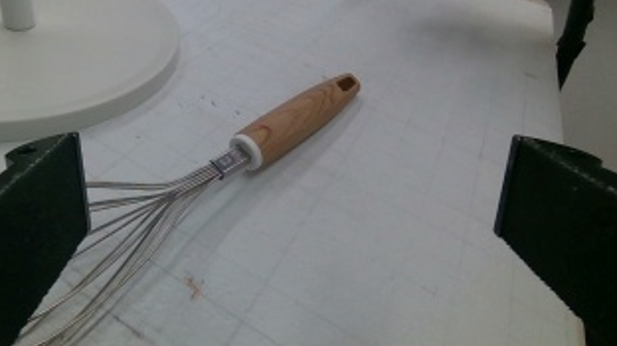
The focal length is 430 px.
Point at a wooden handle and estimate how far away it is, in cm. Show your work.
Location: (281, 129)
Endpoints: (289, 102), (310, 135)
Size in pixels = sqrt((310 - 289)^2 + (135 - 102)^2) = 39 px
Physical size ≈ 2.2 cm
Distance = focal length * physical size / size in pixels = 430 * 2.2 / 39 = 24.3 cm
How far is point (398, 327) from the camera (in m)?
0.171
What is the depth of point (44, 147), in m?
0.083
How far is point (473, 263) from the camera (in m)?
0.203
